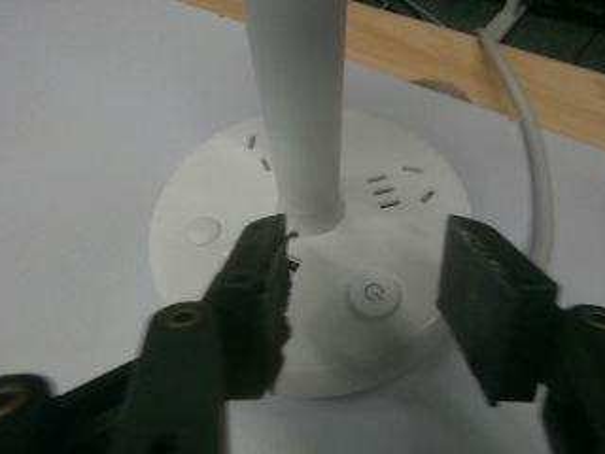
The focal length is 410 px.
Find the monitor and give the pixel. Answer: Not found
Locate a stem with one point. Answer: (297, 104)
